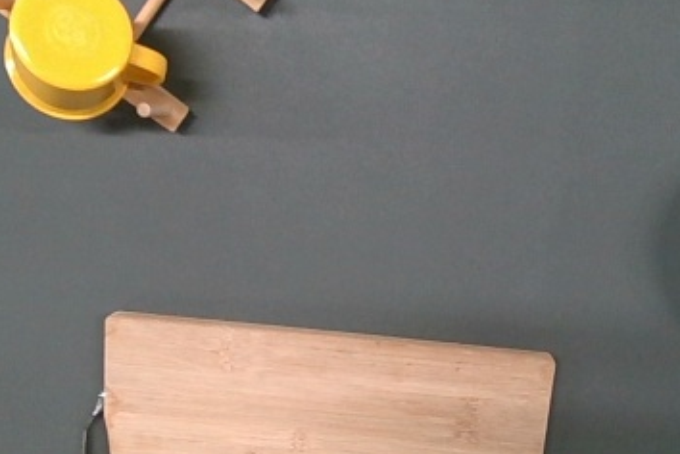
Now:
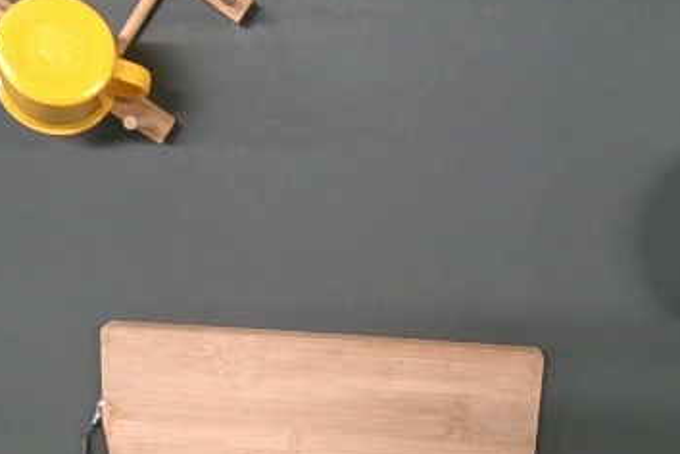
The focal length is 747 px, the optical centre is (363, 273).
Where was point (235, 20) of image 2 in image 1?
[254, 8]
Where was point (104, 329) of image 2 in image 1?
[109, 320]
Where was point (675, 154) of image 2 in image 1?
out of view
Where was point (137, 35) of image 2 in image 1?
[153, 20]
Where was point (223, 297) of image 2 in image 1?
[231, 291]
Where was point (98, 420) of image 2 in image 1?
[100, 411]
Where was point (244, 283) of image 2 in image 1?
[254, 278]
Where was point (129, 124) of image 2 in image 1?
[143, 111]
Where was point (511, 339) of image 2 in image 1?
[523, 343]
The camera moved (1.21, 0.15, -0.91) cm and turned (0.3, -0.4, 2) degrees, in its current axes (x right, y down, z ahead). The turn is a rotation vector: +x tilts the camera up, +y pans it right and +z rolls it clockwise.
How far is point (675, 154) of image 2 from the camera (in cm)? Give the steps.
Match in image 1: out of view, so can't triangulate
Estimated depth ≈ 52.4 cm
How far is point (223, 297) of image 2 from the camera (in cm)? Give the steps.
Match in image 1: (231, 291)
Lens distortion: small
With the camera's turn undone = (231, 291) rotated by (-0.3, 0.4, -2) degrees = (237, 299)
Parallax in x = 237 − 223 = 14 px
Pixels from centre = 237 − 363 = -126 px
Depth = (focal length × move right − pixels from centre × move ahead) ÷ parallax = (747 × 1.21 − (-126) × (-0.91)) ÷ 14 = (903.87 − 114.66) ÷ 14 = 789.21 ÷ 14 = 56.4 cm
